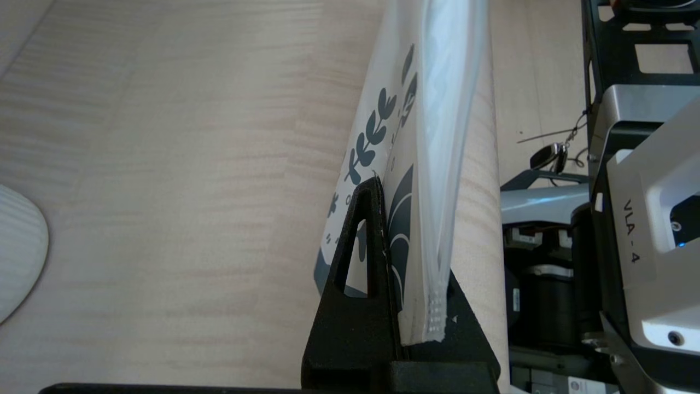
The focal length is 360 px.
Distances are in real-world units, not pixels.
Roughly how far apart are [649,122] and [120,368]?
20.21 inches

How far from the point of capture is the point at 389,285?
0.275ft

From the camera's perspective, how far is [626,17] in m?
0.444

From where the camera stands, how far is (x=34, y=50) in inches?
10.84

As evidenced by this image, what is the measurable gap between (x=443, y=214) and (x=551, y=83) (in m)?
1.365

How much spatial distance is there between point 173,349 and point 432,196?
6.45 inches

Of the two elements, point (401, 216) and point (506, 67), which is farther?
point (506, 67)

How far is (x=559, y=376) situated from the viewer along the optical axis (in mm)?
643

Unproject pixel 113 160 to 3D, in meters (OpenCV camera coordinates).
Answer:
(-0.153, -0.028, 0.228)

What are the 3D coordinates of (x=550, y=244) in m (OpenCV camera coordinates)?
(0.441, 0.091, 0.782)

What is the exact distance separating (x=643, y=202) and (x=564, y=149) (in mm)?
208

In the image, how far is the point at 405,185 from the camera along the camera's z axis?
0.088m

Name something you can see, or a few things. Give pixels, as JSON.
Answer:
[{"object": "bag", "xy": [432, 110]}]

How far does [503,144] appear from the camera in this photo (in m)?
1.120

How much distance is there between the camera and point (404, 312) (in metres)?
0.077

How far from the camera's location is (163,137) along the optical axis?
0.232 m

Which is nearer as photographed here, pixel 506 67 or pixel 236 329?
pixel 236 329

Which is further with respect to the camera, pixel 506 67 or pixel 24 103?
pixel 506 67
